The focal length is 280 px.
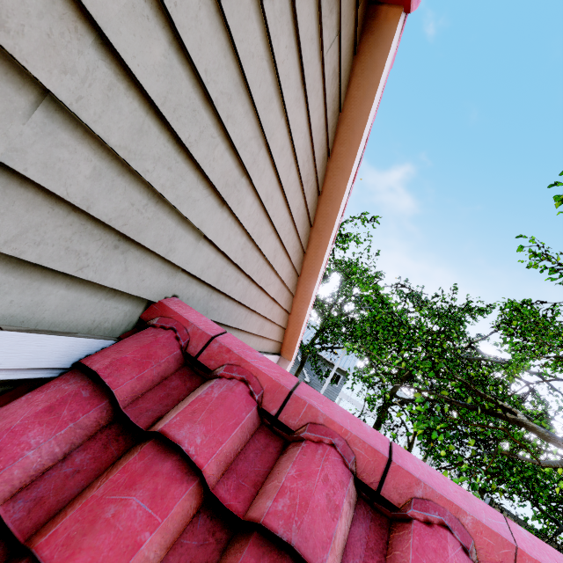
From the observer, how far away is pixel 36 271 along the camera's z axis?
1.04 m

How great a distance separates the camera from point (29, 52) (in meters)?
0.76

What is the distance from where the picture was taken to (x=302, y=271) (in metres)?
4.02

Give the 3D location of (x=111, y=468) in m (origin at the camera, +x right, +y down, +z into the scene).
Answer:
(-0.62, 0.69, 1.03)

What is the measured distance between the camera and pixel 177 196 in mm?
1430

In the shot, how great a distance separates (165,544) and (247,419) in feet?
1.60

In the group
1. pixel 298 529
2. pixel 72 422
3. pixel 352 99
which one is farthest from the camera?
pixel 352 99

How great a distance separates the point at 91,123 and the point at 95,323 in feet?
2.90

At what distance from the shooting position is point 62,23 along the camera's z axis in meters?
0.79

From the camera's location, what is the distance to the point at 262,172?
200cm

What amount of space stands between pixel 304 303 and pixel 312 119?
106 inches

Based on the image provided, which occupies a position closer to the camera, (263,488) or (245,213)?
(263,488)

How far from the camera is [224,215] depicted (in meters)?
1.86

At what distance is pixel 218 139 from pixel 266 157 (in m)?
0.54

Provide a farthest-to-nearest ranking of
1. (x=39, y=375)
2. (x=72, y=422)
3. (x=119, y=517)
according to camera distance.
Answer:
(x=39, y=375)
(x=72, y=422)
(x=119, y=517)

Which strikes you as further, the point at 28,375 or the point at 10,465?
the point at 28,375

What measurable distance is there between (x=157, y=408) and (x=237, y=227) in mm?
1278

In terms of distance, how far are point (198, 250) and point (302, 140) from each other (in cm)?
126

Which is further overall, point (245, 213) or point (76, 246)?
point (245, 213)

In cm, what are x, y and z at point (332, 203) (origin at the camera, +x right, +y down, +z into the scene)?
(58, -88, 320)

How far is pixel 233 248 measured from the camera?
214cm

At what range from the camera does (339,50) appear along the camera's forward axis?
2121mm

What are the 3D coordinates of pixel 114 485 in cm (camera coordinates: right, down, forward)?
(-56, 69, 95)
